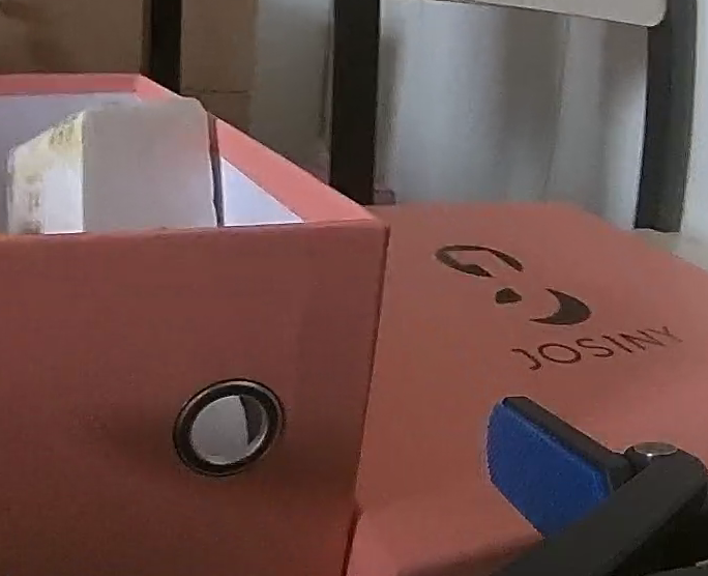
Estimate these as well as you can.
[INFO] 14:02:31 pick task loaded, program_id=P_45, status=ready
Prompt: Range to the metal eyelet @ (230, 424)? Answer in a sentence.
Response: It's roughly 7.3 inches from the lens.

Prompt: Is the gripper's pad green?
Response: No, the gripper's pad is blue.

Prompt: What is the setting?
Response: Indoors, with dark upright bars behind

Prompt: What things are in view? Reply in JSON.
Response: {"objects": ["open pink box", "pink lid or panel with a logo", "white block-like object", "metal eyelet", "black gripper finger with blue pad", "dark upright bars"]}

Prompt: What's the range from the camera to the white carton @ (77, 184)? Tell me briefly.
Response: Roughly 10.9 inches.

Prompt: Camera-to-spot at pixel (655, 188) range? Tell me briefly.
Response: 26.9 inches or so.

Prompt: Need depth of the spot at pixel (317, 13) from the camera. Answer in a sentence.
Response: It's roughly 57.1 inches from the lens.

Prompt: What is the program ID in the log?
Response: The program ID is P_45.

